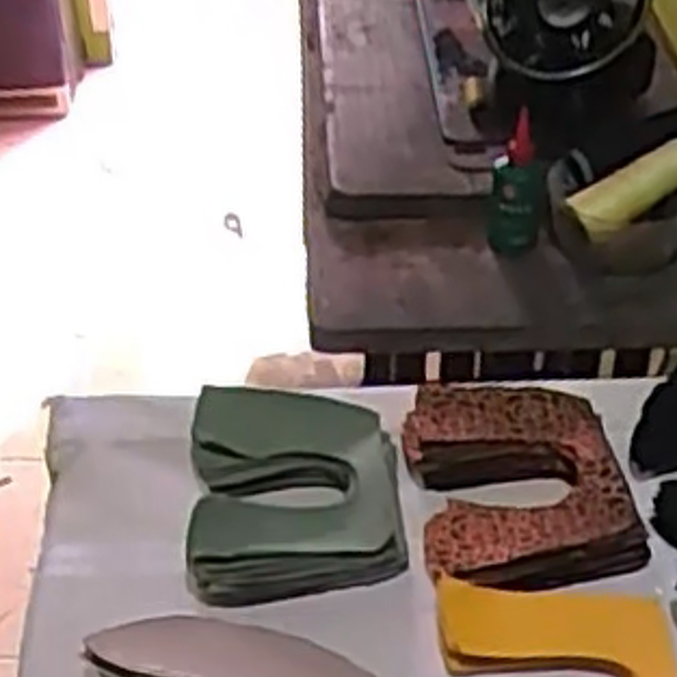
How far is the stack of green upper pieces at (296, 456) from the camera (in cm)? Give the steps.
Edge pixels: (185, 540), (407, 542)
True size ~ 14.3 cm
Apparent size = sqrt((407 - 185)**2 + (542 - 540)**2) = 222 px
Focal length ~ 1320 px
Distance = focal length * true size / apparent size = 1320 * 14.3 / 222 = 85.0 cm
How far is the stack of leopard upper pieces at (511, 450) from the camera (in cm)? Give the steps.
Edge pixels: (410, 473), (624, 473)
True size ~ 13.9 cm
Apparent size = 624 - 410 = 214 px
Distance = focal length * true size / apparent size = 1320 * 13.9 / 214 = 85.7 cm
